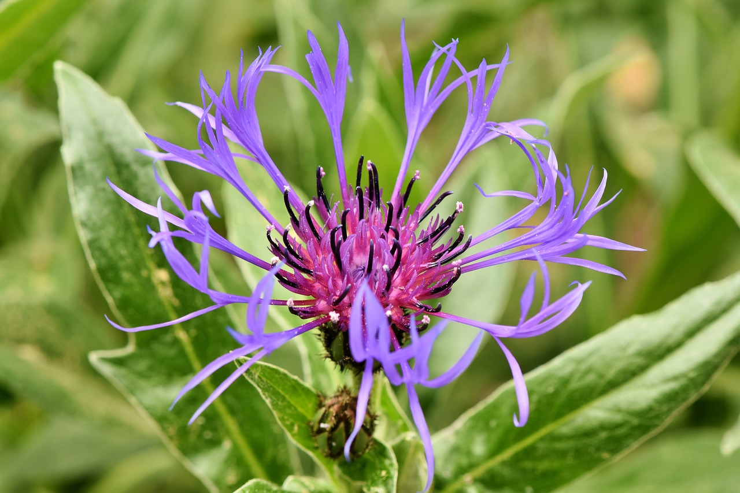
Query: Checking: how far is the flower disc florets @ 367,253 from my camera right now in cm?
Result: I'd estimate 13.7 centimeters.
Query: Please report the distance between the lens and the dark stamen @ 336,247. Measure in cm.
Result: 13.5 centimeters or so.
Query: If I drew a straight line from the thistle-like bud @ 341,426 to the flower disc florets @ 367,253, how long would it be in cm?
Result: About 2.0 centimeters.
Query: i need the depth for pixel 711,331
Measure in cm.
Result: That's 14.8 centimeters.
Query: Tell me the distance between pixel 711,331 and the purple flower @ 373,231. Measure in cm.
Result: About 4.4 centimeters.
